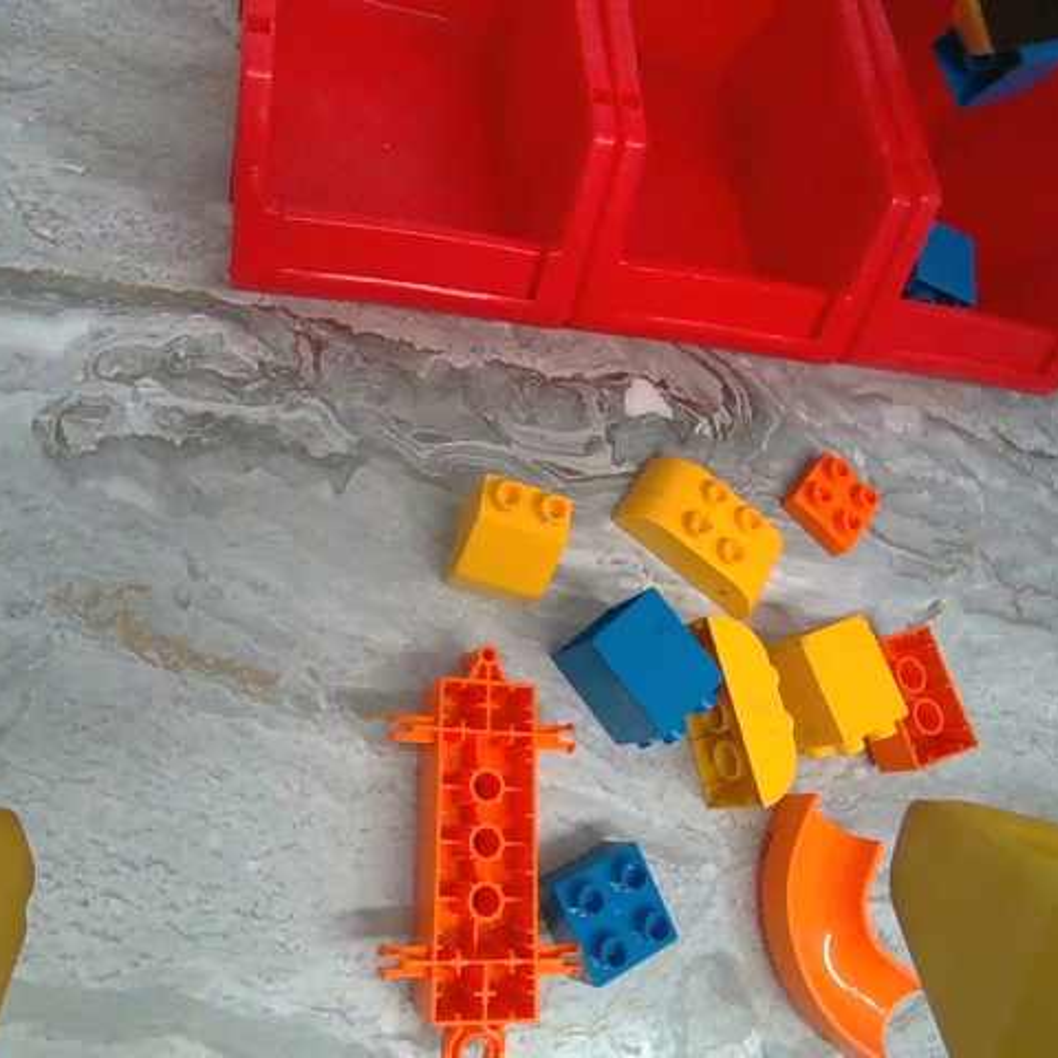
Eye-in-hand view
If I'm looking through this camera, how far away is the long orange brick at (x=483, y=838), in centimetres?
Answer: 25.9
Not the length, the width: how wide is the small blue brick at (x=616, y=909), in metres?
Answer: 0.035
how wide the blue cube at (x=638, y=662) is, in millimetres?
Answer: 42
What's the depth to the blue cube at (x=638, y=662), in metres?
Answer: 0.277
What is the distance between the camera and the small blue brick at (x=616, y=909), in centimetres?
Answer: 26.1
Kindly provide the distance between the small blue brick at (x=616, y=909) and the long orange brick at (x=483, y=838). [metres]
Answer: 0.046
